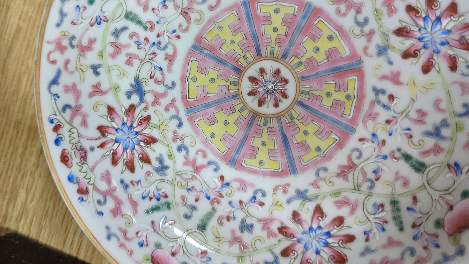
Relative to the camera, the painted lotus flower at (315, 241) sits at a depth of 196 millimeters.
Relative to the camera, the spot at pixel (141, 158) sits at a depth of 201 millimeters.
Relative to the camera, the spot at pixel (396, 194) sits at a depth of 192 millimeters.
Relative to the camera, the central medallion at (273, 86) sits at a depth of 211 millimeters.
